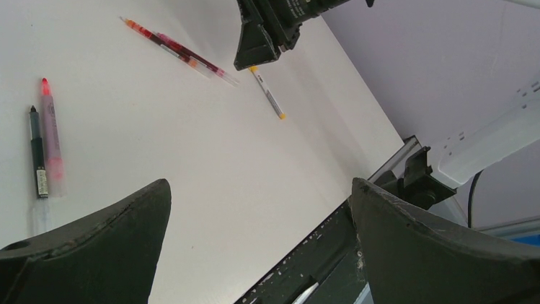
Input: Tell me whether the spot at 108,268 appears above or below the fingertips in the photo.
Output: Below.
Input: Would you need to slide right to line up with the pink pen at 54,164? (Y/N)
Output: N.
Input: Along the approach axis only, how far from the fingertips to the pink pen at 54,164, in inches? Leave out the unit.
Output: 4
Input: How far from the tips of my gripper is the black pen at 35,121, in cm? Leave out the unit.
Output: 30
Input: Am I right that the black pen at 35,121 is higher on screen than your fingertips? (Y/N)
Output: Y.
